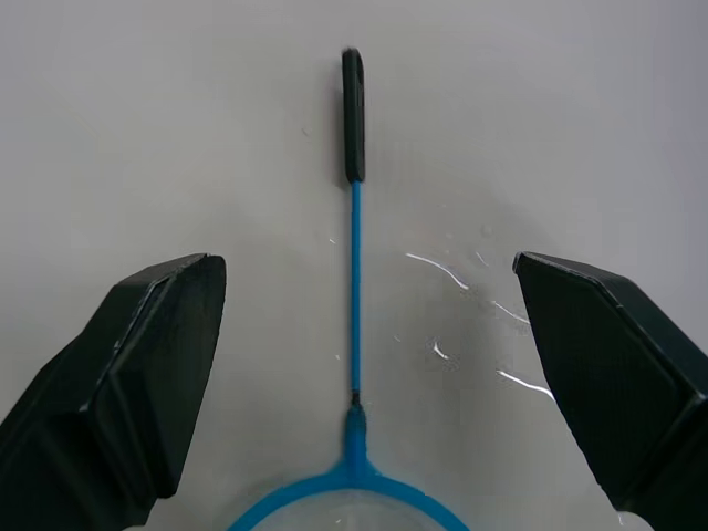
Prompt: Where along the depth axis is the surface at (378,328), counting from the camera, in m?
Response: 0.109 m

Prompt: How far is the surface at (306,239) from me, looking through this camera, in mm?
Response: 112 mm

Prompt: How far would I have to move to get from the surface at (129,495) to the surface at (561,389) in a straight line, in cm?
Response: 7.5 cm

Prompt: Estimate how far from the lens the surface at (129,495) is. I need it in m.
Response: 0.061 m

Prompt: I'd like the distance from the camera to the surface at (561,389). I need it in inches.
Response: 3.2 in

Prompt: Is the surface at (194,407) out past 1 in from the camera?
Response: Yes

